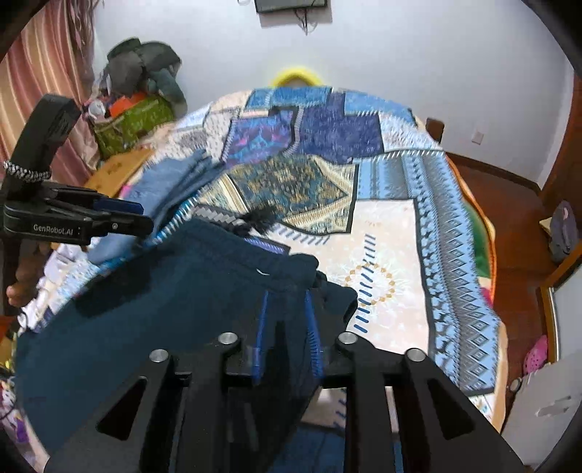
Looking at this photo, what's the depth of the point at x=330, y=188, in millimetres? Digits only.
361
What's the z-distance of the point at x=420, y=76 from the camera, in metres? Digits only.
0.87
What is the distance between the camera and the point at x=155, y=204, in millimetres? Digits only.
302
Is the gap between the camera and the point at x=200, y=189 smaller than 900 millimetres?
Yes.
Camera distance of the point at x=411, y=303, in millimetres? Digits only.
183
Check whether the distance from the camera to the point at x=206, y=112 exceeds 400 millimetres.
Yes.
